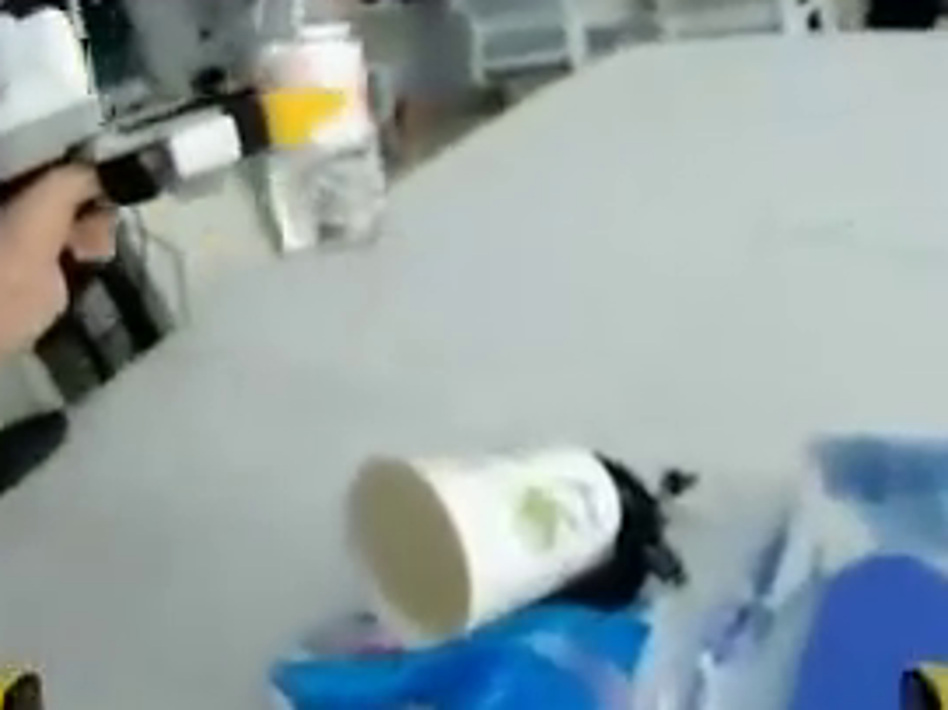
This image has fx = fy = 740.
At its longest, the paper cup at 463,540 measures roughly 9.3 cm.
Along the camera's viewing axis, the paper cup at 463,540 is 22.4 cm out.
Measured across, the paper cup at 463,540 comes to 5.2 cm.
